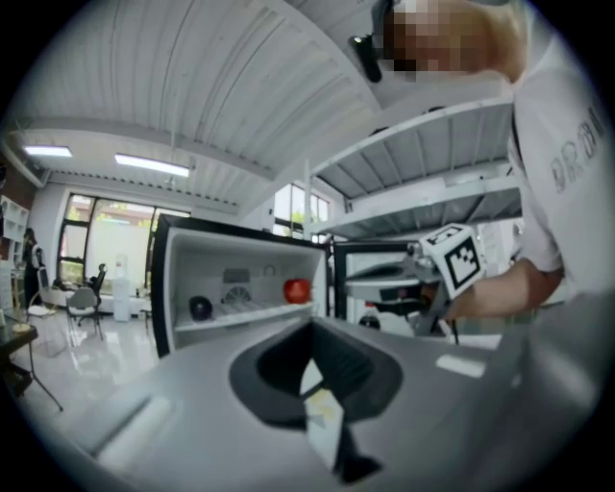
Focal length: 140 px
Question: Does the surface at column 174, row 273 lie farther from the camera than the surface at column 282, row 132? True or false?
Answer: false

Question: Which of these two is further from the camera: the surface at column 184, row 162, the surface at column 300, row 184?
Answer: the surface at column 300, row 184

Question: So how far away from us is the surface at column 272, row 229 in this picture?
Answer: roughly 449 centimeters

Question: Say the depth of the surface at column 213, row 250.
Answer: roughly 34 centimeters

